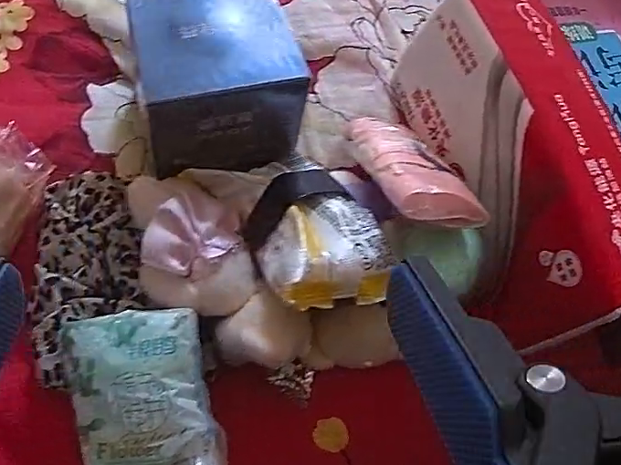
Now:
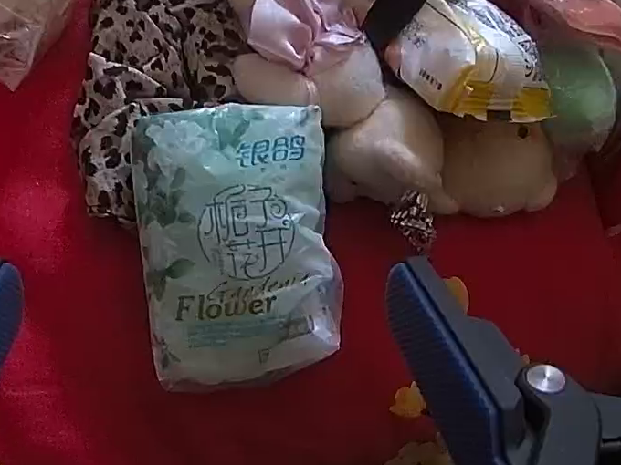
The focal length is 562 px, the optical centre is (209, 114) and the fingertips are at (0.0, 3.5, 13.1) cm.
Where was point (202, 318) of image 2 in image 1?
[114, 458]
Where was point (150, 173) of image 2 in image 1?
[73, 361]
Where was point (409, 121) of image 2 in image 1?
[271, 310]
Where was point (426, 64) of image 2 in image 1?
[277, 271]
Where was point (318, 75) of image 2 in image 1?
[199, 280]
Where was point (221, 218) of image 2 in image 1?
[120, 393]
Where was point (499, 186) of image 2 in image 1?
[365, 345]
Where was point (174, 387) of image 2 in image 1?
out of view
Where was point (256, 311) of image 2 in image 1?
[149, 454]
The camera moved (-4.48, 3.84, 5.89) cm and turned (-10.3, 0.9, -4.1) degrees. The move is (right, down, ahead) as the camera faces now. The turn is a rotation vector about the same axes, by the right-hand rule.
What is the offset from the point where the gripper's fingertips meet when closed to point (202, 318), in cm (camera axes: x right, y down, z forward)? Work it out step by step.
In image 1: (114, 458)
Lens distortion: too large to triangulate
Depth ≈ 14.1 cm
Right of the camera ≈ -0.2 cm
Down from the camera ≈ 5.4 cm
Offset = (right, down, depth) - fingertips = (-0.2, 5.4, 14.1) - (0.0, 3.5, 13.1) = (-0.2, 1.9, 1.0) cm
Would closing now pinch that exact spot? no
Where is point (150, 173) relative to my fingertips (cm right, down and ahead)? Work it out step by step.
In image 1: (73, 361)
Lens distortion: too large to triangulate
Depth ≈ 14.9 cm
Right of the camera = (x - centre x) · depth / focal length = (150 - 209) · 14.9 / 562 = -1.6 cm
Down from the camera = (y - centre y) · depth / focal length = (173 - 114) · 14.9 / 562 = 1.6 cm
Offset = (right, down, depth) - fingertips = (-1.6, 1.6, 14.9) - (0.0, 3.5, 13.1) = (-1.6, -1.9, 1.8) cm
Would closing now pinch that exact spot? no
